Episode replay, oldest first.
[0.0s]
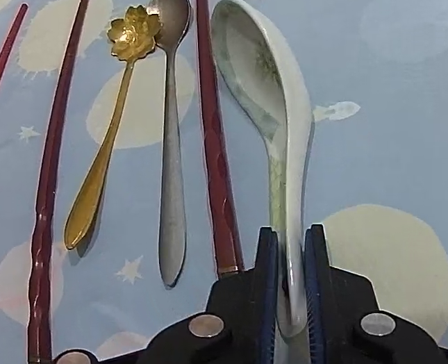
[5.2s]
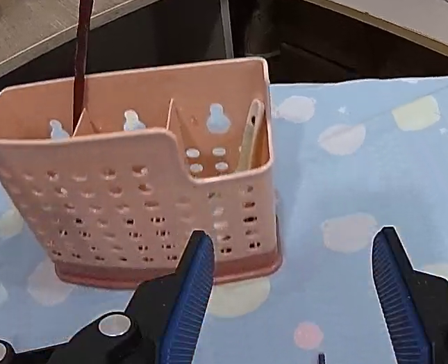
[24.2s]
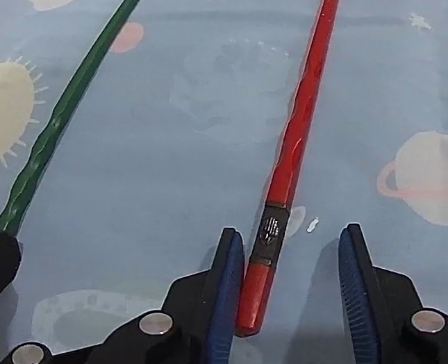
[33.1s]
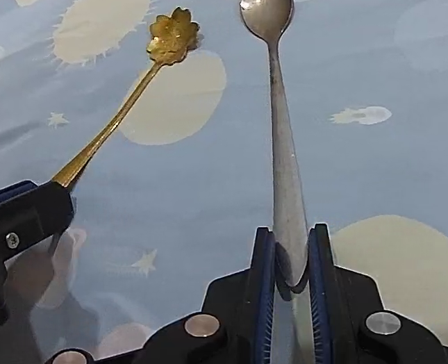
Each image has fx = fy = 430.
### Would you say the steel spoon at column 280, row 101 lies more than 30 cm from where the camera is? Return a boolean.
false

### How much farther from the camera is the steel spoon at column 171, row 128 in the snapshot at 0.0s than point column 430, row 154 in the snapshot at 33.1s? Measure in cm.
4.2 cm

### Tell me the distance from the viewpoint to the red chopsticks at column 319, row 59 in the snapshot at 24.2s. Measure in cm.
roughly 15.6 cm

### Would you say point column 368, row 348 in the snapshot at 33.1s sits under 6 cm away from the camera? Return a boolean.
false

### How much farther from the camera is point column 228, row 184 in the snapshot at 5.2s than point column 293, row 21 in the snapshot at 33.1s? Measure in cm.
7.1 cm

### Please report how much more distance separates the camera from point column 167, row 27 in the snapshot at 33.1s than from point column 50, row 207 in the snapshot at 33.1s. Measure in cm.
roughly 3.4 cm

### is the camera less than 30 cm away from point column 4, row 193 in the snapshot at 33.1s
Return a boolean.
true

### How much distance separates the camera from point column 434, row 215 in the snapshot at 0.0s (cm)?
roughly 12.0 cm

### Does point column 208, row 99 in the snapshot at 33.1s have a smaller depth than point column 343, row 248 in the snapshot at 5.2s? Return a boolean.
true

